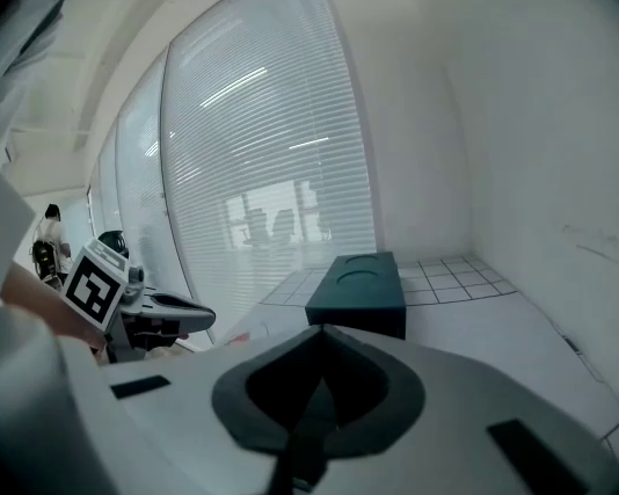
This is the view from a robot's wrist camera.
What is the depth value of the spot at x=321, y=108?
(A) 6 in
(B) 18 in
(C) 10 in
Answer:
(B) 18 in
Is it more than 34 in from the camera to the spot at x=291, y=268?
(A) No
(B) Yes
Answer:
(A) No
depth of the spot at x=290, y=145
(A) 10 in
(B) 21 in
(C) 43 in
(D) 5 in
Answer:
(B) 21 in
